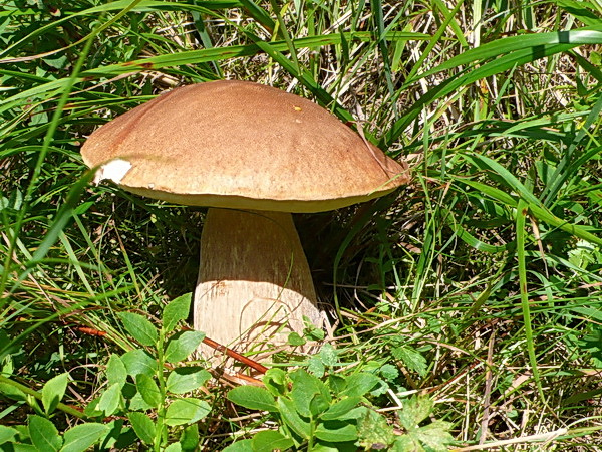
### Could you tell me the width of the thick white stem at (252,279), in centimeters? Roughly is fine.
6 centimetres wide.

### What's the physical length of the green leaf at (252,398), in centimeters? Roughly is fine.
I'd put the green leaf at (252,398) at 2 centimetres.

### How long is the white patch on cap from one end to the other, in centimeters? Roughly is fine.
2 centimetres, roughly.

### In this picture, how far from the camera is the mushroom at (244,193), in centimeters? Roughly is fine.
43 centimetres or so.

